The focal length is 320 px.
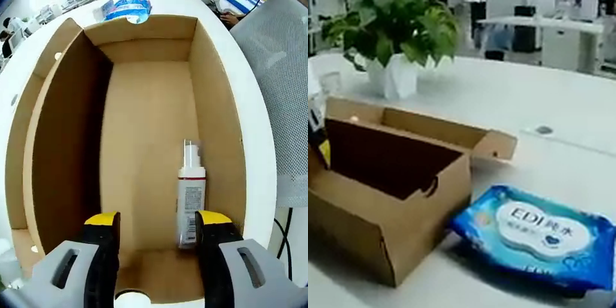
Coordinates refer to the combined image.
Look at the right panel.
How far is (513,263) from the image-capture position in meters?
0.296

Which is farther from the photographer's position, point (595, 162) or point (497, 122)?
point (497, 122)

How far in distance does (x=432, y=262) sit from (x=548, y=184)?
0.224 metres

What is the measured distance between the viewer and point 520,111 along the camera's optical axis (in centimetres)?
75.2

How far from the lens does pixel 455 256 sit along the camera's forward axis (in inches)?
13.80

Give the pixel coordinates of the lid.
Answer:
(421,127)

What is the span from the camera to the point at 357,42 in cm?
76.2

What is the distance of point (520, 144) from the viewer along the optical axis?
1.957ft

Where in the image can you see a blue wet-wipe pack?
(540, 235)

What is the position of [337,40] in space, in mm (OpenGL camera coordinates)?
(-335, 307, -766)

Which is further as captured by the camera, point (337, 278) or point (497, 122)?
point (497, 122)

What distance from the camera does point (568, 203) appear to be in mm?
427

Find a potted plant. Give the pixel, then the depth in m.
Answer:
(395,36), 0.761 m

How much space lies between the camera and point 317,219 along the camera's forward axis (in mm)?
336

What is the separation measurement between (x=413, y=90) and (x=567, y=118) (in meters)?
0.454

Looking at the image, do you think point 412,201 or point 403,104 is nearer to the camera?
point 412,201

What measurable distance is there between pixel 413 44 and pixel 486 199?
53.4 cm

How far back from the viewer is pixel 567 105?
791 mm

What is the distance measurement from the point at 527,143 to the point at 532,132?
0.169 ft

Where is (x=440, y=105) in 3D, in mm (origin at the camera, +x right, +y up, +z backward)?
(-55, 125, -803)
